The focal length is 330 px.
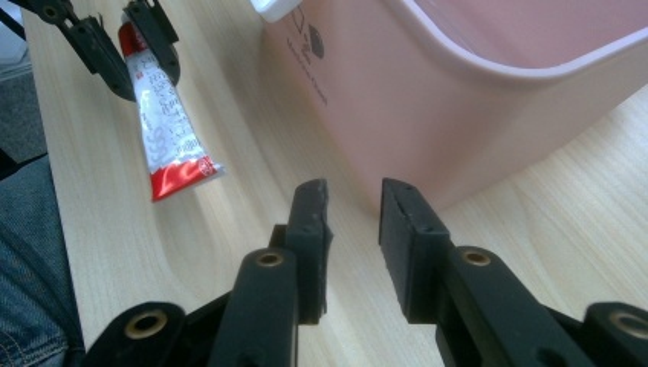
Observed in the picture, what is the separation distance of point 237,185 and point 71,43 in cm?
10.7

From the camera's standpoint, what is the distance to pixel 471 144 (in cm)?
11.8

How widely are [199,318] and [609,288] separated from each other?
227 millimetres

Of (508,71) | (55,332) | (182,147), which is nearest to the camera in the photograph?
(508,71)

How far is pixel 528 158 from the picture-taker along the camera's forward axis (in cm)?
18.6

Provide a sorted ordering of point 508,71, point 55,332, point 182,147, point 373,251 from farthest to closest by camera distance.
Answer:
point 55,332
point 373,251
point 182,147
point 508,71

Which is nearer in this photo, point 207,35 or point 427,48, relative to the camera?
point 427,48

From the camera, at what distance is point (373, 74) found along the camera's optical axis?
0.130 meters

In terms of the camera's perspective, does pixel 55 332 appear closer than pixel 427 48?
No

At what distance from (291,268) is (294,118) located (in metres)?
0.175

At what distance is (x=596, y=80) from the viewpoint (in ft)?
0.339

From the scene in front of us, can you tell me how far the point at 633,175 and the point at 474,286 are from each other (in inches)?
9.50

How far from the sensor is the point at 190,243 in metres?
0.190

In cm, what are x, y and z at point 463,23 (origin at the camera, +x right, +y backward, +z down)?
(11.3, -26.7, -12.9)

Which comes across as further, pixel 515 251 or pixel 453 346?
pixel 515 251

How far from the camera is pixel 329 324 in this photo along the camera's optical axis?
17.5 centimetres

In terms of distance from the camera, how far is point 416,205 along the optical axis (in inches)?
3.37

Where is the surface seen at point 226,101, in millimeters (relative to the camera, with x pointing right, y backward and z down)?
(-68, -235, -58)

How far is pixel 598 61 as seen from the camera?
88 mm

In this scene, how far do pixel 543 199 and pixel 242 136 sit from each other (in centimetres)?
19.9

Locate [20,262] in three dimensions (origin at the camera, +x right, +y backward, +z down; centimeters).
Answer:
(-21.5, -23.4, 5.6)

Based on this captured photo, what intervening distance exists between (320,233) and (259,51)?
0.218m

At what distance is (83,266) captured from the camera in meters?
0.182
